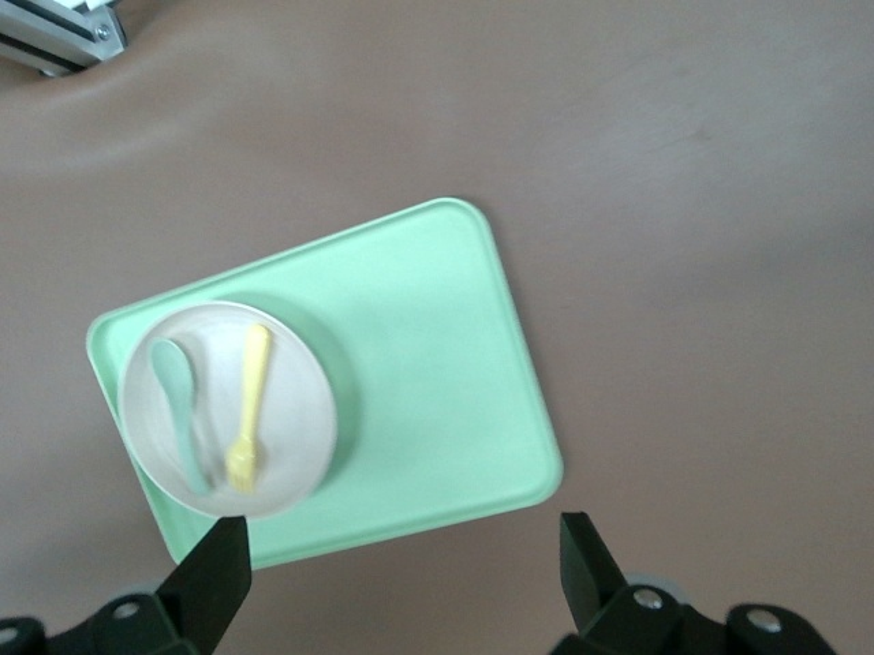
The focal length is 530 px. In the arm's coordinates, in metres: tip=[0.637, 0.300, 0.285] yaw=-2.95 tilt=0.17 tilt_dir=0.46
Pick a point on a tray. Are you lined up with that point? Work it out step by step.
Tray: at (439, 370)
Where the gripper would land: (478, 347)
Gap right in the image ≈ -0.034 m
Gap up in the image ≈ -0.021 m
Image right, in the arm's axes = (cos(yaw), sin(yaw)) = (cos(-2.95), sin(-2.95)) = (-0.982, -0.190)
Image up, in the arm's axes = (-sin(yaw), cos(yaw)) = (0.190, -0.982)
Move = gap right · image right + gap up · image up = -0.034 · (-0.982, -0.190) + (-0.021) · (0.190, -0.982) = (0.029, 0.027) m
Goal = tip + move = (0.637, 0.300) + (0.029, 0.027) = (0.666, 0.327) m
Length of the move = √(0.029² + 0.027²) = 0.040 m
Lined up (within 0.02 m)? 0.040 ≥ 0.02, so no
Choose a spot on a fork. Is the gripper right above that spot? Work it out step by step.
Fork: at (250, 407)
Where the gripper would land: (478, 347)
Gap right in the image ≈ -0.201 m
Gap up in the image ≈ -0.056 m
Image right, in the arm's axes = (cos(yaw), sin(yaw)) = (cos(-2.95), sin(-2.95)) = (-0.982, -0.190)
Image up, in the arm's axes = (-sin(yaw), cos(yaw)) = (0.190, -0.982)
Move = gap right · image right + gap up · image up = -0.201 · (-0.982, -0.190) + (-0.056) · (0.190, -0.982) = (0.187, 0.093) m
Goal = tip + move = (0.637, 0.300) + (0.187, 0.093) = (0.824, 0.393) m
Length of the move = √(0.187² + 0.093²) = 0.209 m
Lined up (within 0.02 m)? 0.209 ≥ 0.02, so no
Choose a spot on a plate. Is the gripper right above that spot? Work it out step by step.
Plate: at (294, 411)
Where the gripper would land: (478, 347)
Gap right in the image ≈ -0.162 m
Gap up in the image ≈ -0.058 m
Image right, in the arm's axes = (cos(yaw), sin(yaw)) = (cos(-2.95), sin(-2.95)) = (-0.982, -0.190)
Image up, in the arm's axes = (-sin(yaw), cos(yaw)) = (0.190, -0.982)
Move = gap right · image right + gap up · image up = -0.162 · (-0.982, -0.190) + (-0.058) · (0.190, -0.982) = (0.148, 0.088) m
Goal = tip + move = (0.637, 0.300) + (0.148, 0.088) = (0.785, 0.388) m
Length of the move = √(0.148² + 0.088²) = 0.172 m
Lined up (within 0.02 m)? 0.172 ≥ 0.02, so no
